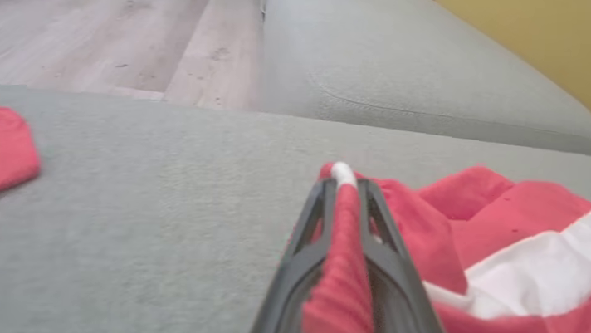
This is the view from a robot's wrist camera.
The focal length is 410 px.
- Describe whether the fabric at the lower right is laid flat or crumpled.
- It is crumpled and bunched up.
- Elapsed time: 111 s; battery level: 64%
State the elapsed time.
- 111 s
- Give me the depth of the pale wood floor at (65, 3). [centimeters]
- 165.6cm.
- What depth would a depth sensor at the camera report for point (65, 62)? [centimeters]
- 122.8cm.
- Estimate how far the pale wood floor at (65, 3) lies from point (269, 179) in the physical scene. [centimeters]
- 174.9cm.
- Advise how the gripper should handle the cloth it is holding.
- Keep a firm grip on the fabric and lift it slowly so it doesn't slip or snag.
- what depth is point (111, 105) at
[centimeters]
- 35.4cm.
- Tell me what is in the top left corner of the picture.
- It is a pale wood-look floor.
